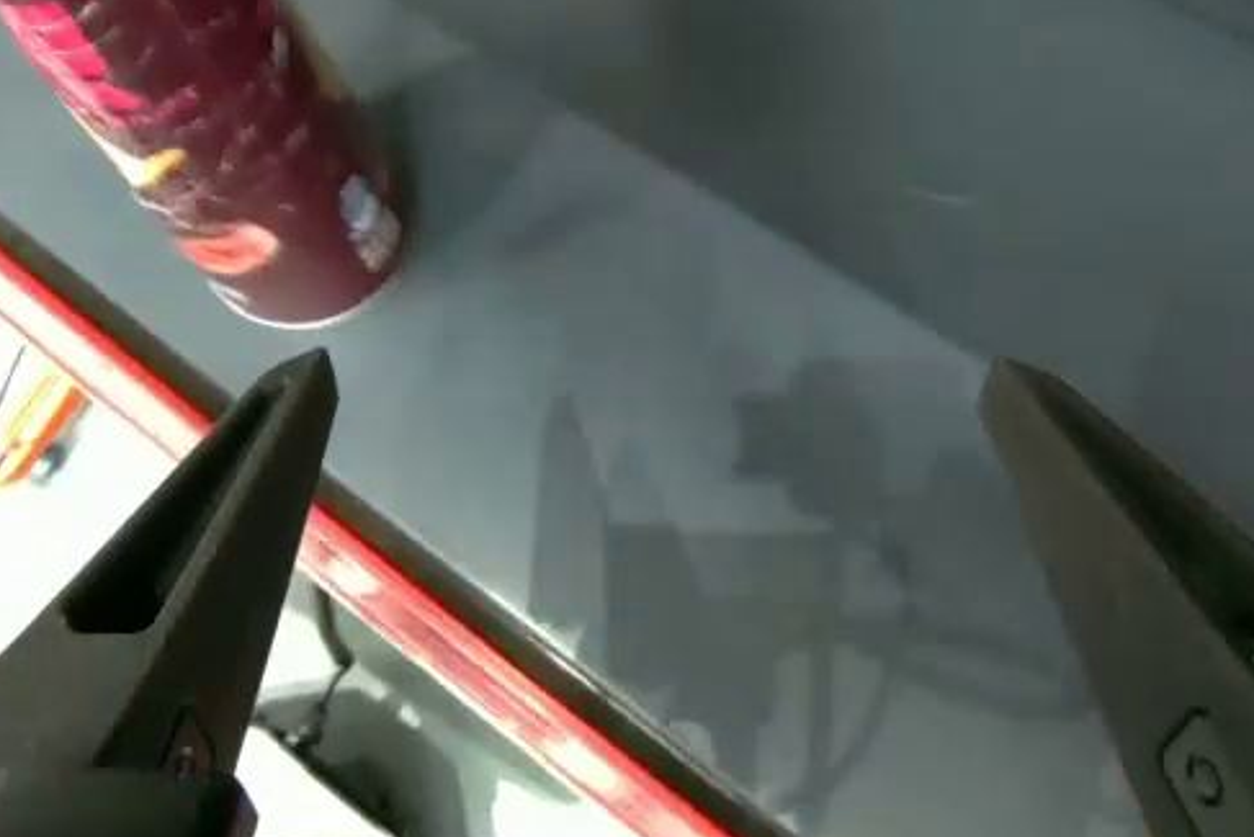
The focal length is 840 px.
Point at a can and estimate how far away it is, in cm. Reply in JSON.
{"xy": [186, 73], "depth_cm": 15.9}
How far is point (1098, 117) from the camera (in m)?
0.303
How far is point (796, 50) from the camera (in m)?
0.303
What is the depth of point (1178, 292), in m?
0.280
